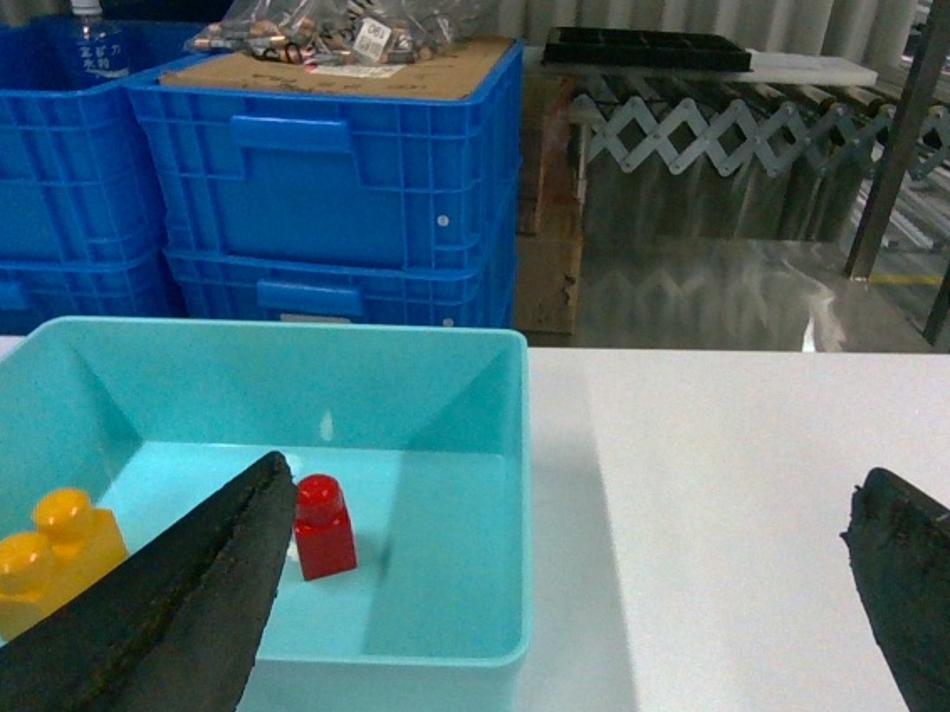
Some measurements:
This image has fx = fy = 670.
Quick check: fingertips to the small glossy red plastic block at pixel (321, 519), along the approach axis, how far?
Still 19.1 centimetres.

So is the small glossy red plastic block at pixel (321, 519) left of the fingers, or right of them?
My answer: left.

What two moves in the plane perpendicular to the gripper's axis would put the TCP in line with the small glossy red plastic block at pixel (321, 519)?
Go 11.0 centimetres to the left and 20.1 centimetres down.

